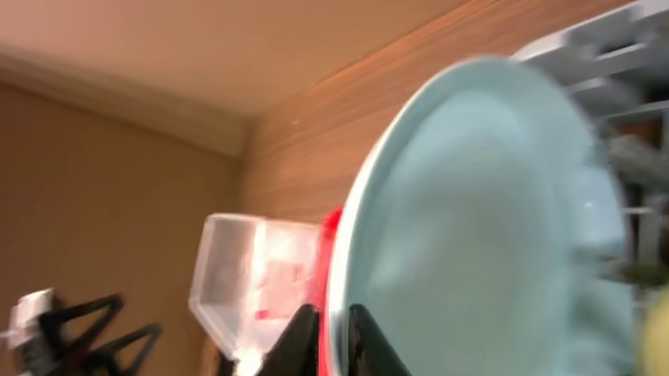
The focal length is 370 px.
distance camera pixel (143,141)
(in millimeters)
930 mm

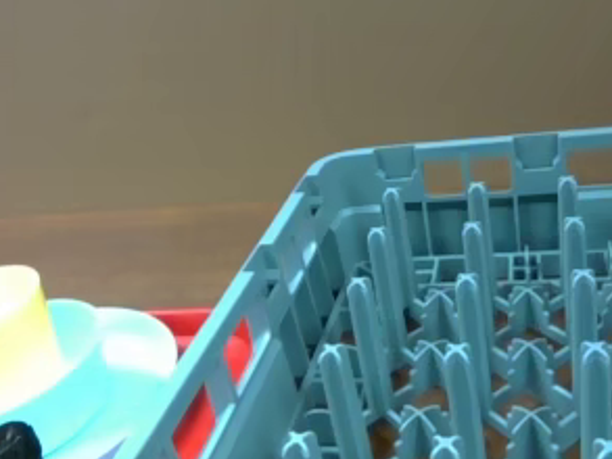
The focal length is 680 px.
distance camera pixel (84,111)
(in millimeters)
714 mm

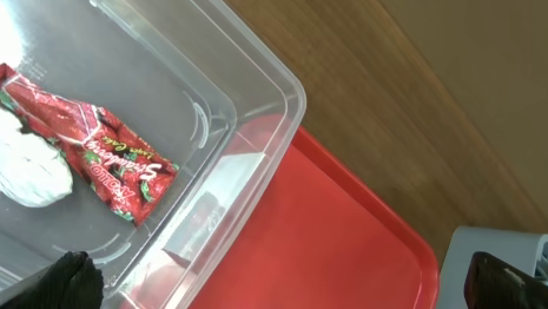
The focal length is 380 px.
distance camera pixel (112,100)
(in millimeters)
290 mm

